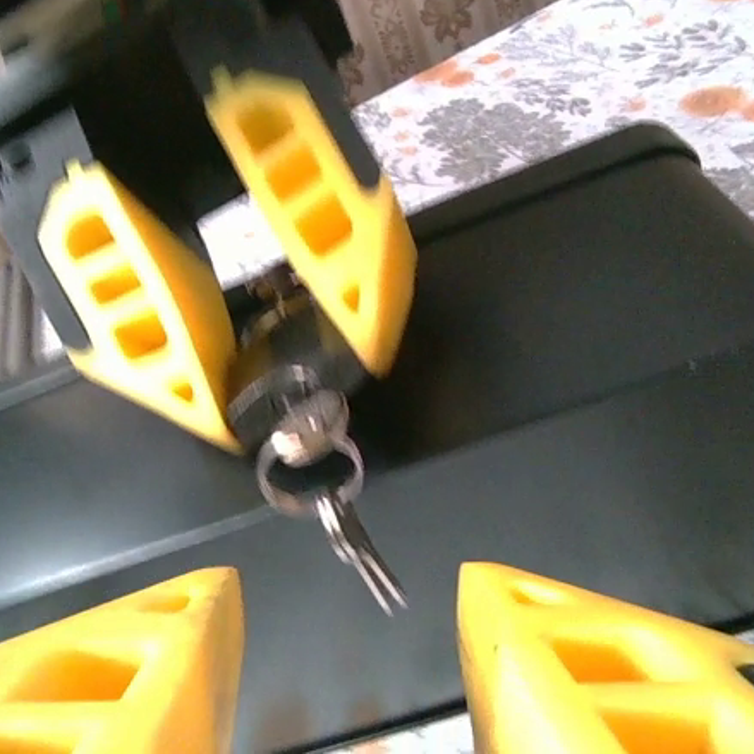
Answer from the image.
How far off is the silver key seen at (311, 431) from the fingertips in each gripper direction (inches)? Left 0.3 inches, up 0.2 inches, forward 1.4 inches
